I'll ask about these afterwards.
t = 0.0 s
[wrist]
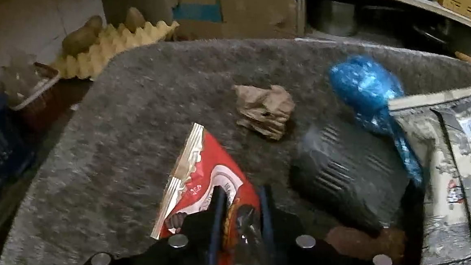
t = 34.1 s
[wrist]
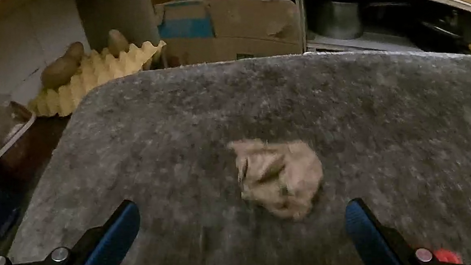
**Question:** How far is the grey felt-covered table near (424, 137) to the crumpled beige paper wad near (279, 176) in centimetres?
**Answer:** approx 14.5 cm

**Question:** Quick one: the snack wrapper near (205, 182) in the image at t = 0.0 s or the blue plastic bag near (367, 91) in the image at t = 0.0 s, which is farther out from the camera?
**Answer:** The blue plastic bag is more distant.

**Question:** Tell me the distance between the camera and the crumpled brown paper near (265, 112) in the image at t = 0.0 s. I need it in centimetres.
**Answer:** Maybe 20.1 cm.

